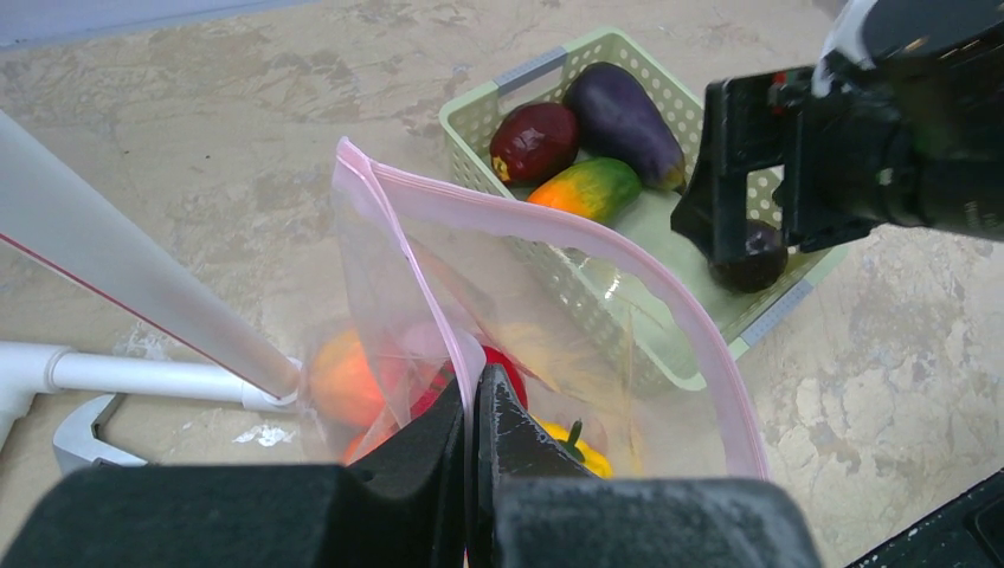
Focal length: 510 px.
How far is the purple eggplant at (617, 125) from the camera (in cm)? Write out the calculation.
Real size ≈ 12.9 cm
Edge pixels: (582, 72), (659, 187)
Size in the image = sqrt((659 - 582)^2 + (187 - 72)^2) = 138 px
Distance = focal length * real size / size in the image = 510 * 12.9 / 138 = 47.7 cm
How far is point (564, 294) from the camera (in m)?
0.424
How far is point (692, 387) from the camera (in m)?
0.342
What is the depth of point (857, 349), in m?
0.464
